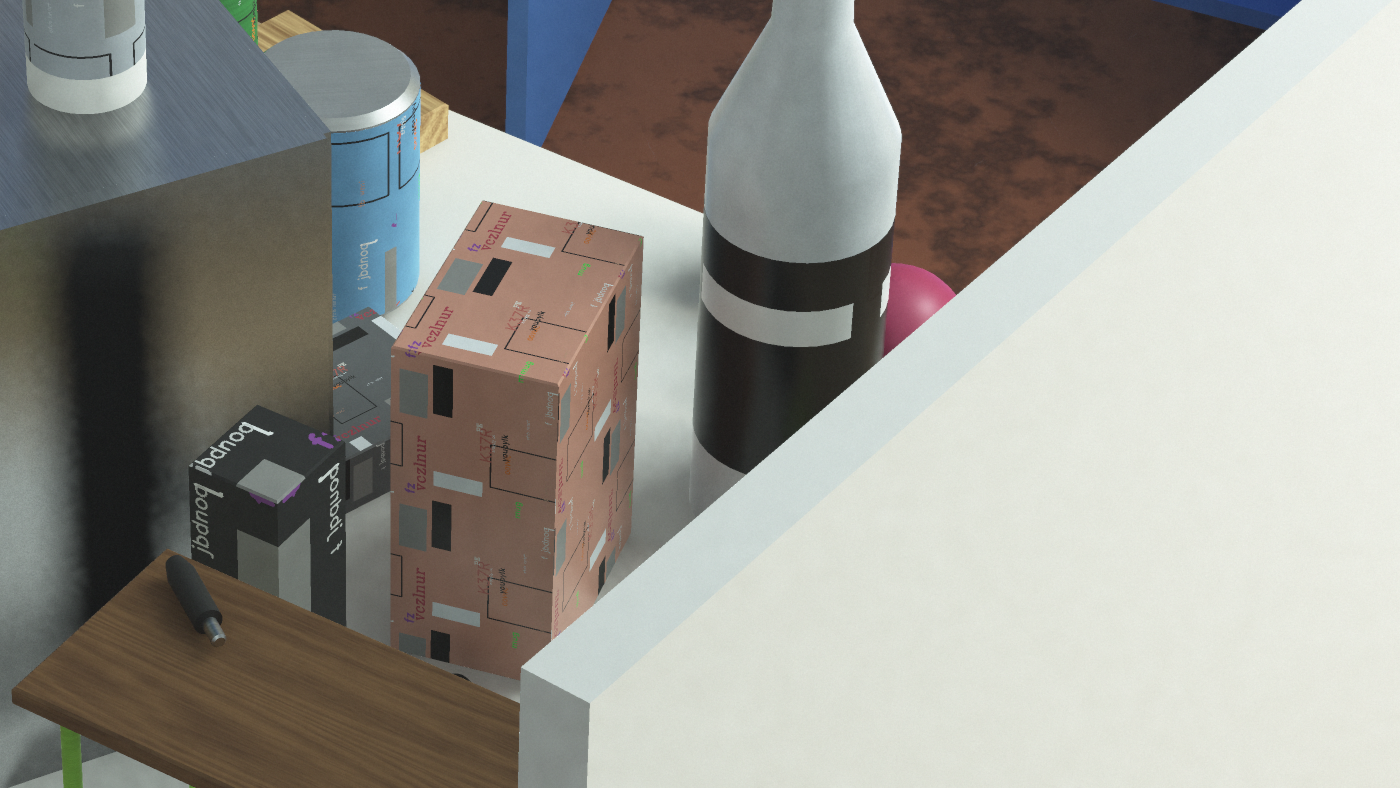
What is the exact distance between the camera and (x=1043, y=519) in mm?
1266

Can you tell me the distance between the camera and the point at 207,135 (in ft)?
5.567

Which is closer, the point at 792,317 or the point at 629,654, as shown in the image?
the point at 629,654

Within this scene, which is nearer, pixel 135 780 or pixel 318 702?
pixel 318 702

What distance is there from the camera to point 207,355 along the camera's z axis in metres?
1.728

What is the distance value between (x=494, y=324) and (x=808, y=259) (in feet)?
0.428

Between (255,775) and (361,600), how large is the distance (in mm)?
378

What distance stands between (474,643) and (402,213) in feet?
0.786

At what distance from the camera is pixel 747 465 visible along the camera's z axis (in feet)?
6.248

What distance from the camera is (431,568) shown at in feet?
6.040

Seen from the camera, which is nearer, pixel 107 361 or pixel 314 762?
pixel 314 762

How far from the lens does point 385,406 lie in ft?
6.395

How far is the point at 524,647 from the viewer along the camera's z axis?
1851mm

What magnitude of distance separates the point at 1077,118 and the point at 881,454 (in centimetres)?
217.1

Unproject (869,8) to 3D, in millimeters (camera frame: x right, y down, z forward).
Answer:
(123, -279, 3411)

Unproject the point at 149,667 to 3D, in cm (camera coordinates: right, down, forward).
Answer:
(-18.2, 9.1, 156.0)

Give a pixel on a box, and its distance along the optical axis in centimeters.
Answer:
(513,437), 178.8 centimeters

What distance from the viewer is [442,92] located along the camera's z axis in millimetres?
3304
